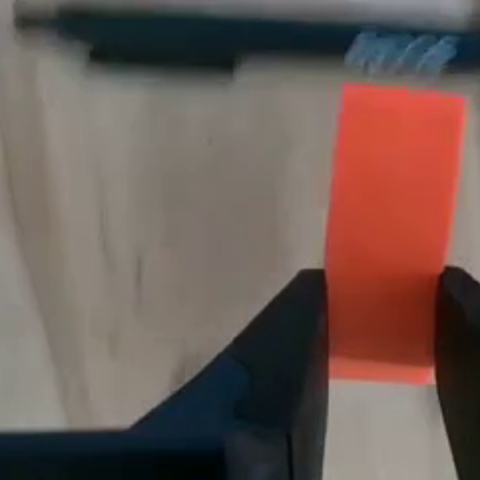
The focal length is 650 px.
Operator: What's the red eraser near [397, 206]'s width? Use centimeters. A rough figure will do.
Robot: 2 centimeters
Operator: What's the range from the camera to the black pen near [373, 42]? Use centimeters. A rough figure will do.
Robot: 12 centimeters
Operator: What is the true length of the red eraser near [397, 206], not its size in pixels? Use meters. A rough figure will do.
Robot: 0.04 meters
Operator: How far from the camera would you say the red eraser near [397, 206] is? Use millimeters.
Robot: 96 millimeters
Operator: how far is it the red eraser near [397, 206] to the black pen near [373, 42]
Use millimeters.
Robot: 42 millimeters
